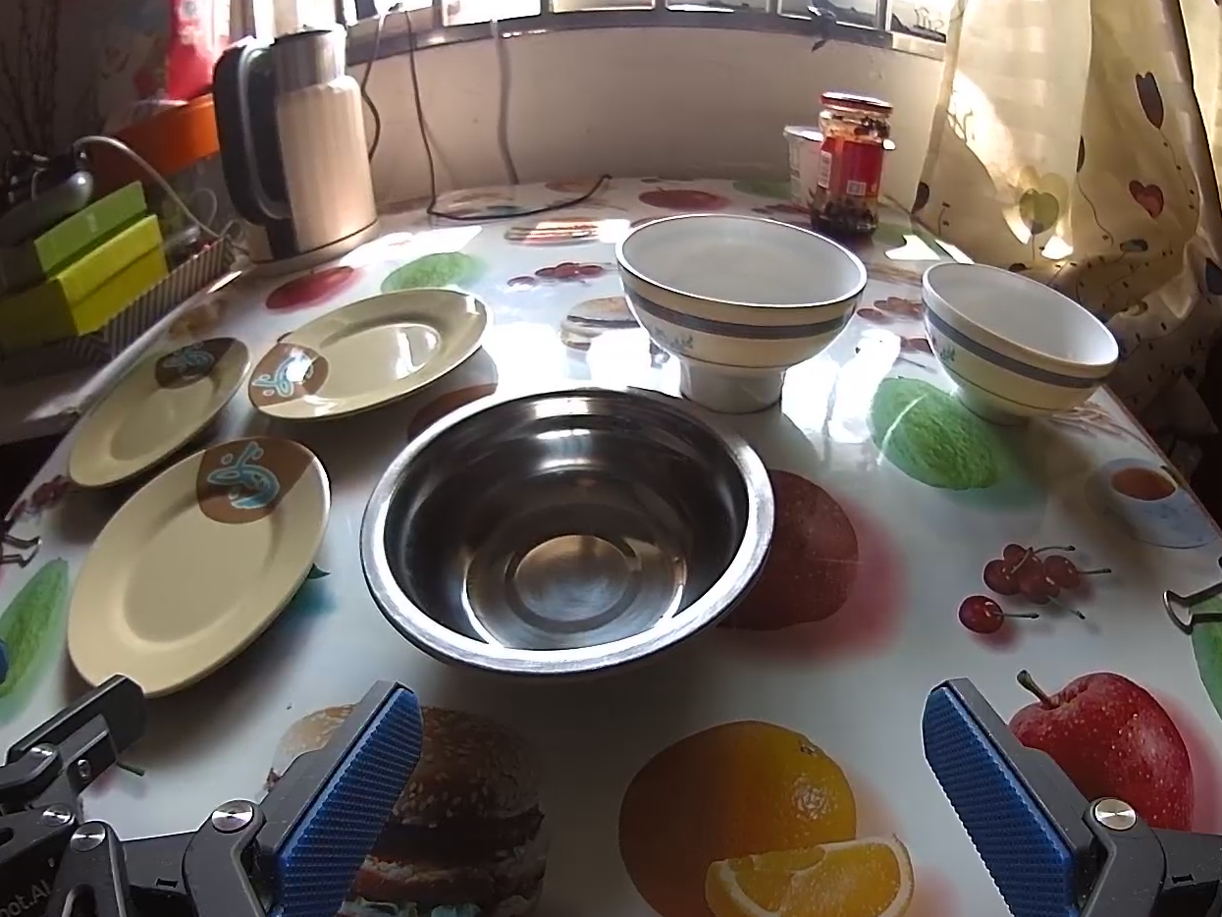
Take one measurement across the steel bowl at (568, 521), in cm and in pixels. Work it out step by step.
Actual size: about 12.6 cm
Edges: (362, 562), (773, 499)
Size in pixels = sqrt((773 - 362)^2 + (562 - 499)^2) = 416 px
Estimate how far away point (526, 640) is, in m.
0.189
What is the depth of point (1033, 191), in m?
0.497
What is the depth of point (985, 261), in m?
0.587
